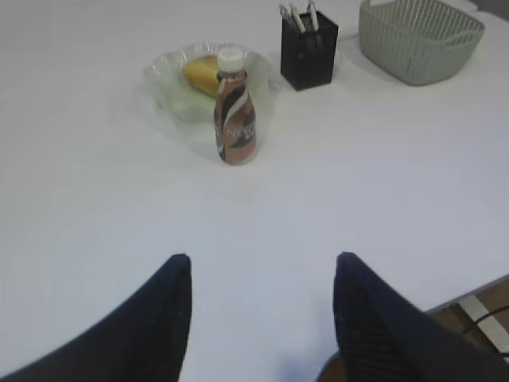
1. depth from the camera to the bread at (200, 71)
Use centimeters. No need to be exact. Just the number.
66
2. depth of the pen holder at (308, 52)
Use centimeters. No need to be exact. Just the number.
66
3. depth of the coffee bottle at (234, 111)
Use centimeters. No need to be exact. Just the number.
50
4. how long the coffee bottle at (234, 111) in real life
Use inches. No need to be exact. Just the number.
6
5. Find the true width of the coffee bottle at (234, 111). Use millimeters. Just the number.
47
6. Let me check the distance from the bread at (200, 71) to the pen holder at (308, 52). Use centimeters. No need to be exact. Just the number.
18
